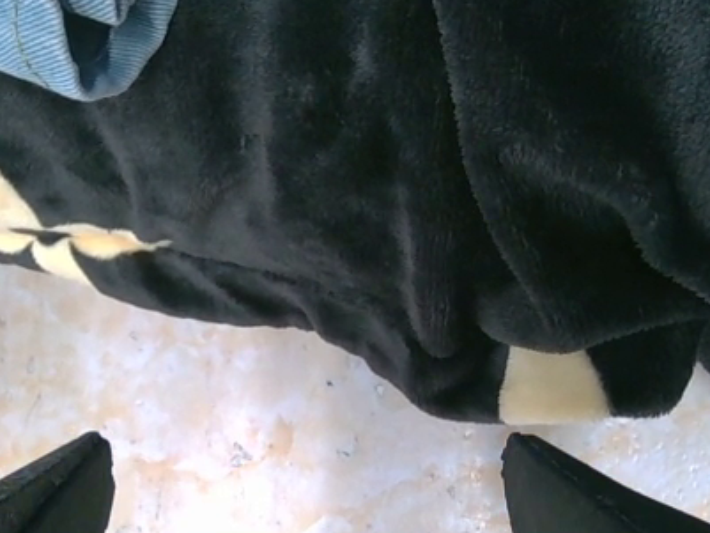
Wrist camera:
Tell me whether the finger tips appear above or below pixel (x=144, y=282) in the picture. below
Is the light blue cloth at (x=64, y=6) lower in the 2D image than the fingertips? no
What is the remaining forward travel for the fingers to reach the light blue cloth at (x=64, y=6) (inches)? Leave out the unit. 3.2
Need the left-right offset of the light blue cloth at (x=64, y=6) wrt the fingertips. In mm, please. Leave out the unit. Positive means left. 56
